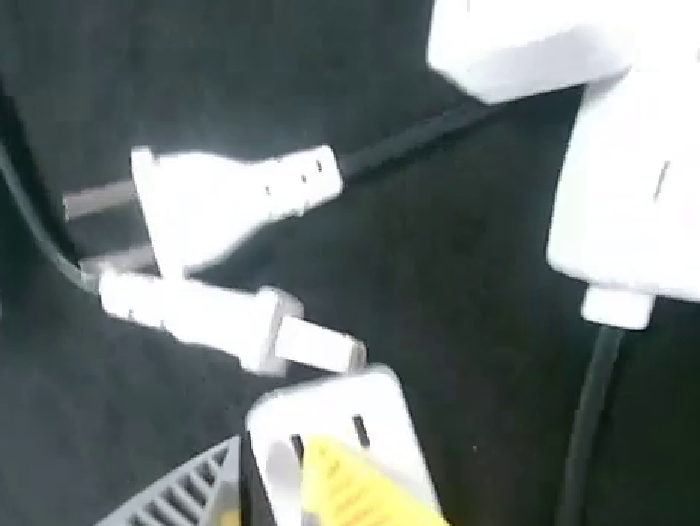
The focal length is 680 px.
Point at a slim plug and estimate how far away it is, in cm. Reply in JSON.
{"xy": [200, 309], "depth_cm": 11.9}
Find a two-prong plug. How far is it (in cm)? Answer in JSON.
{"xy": [231, 184], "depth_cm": 12.2}
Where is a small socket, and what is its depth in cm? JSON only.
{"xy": [343, 415], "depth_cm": 12.7}
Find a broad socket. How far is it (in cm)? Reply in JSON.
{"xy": [660, 168], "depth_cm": 10.4}
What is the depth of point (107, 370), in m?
0.14
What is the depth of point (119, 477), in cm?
14.1
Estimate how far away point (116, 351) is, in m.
0.14
